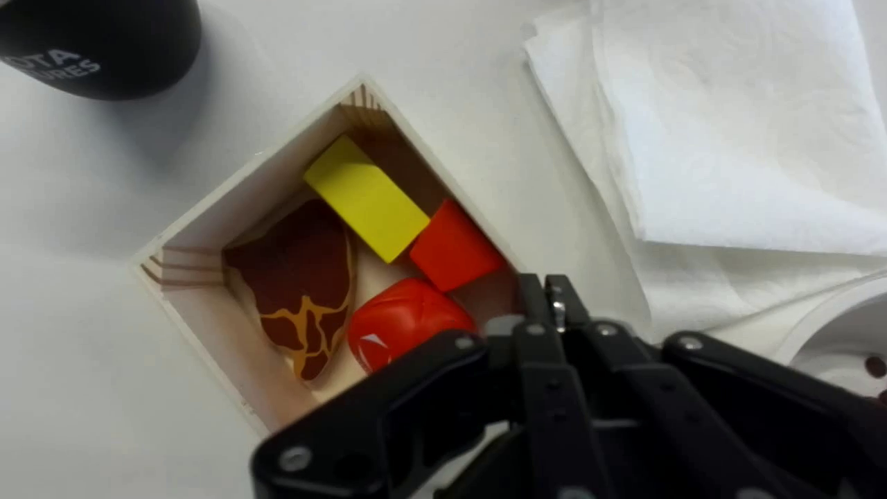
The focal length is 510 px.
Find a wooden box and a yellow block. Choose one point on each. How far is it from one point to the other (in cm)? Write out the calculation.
Wooden box: pixel (177, 265), depth ≈ 22.7 cm
Yellow block: pixel (374, 206), depth ≈ 24.0 cm
Gap in the image plane ≈ 9.1 cm
Depth gap = 24.0 - 22.7 = 1.3 cm
Distance = sqrt(gap in the image plane^2 + depth gap^2) = sqrt(9.1^2 + 1.3^2) = 9.2 cm
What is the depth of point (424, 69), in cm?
27.3
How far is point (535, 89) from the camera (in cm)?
26.9
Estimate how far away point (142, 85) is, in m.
0.247
